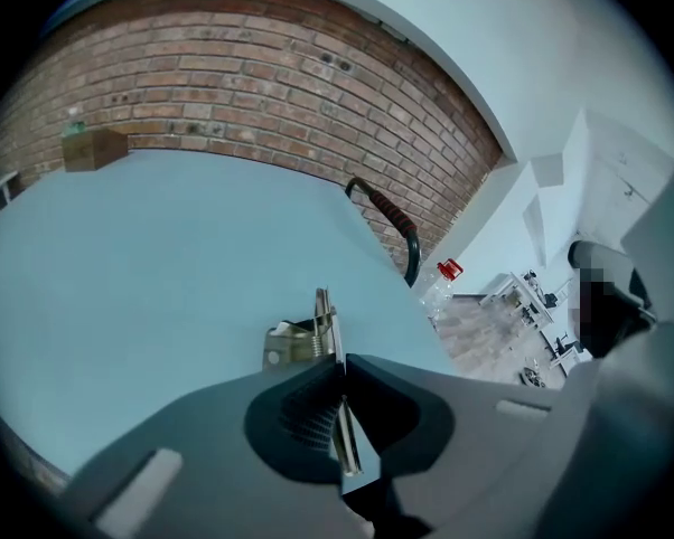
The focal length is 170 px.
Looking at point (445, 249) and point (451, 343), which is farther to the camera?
point (451, 343)

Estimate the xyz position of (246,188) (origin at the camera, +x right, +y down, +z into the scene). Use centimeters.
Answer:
(-21.4, -19.2, 35.2)

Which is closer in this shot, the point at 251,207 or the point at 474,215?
the point at 251,207

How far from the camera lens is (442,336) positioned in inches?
54.24

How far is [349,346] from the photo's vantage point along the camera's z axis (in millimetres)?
173

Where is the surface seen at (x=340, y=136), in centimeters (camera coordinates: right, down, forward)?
(1.2, -51.1, 55.2)

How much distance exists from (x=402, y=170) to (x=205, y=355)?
0.905 meters

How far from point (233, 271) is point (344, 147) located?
64.8 cm

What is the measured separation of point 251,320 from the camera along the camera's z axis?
15.2 centimetres

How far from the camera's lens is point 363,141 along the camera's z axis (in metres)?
0.580

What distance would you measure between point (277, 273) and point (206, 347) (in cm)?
11.6

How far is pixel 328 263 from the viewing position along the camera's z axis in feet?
0.866

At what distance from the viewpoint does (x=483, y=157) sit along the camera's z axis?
2.268 feet

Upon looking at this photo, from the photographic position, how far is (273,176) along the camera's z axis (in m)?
0.472

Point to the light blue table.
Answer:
(152, 244)

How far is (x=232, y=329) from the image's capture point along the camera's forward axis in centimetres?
13.8

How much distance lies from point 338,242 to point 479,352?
213.4cm

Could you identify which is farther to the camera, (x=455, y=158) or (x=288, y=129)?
(x=455, y=158)
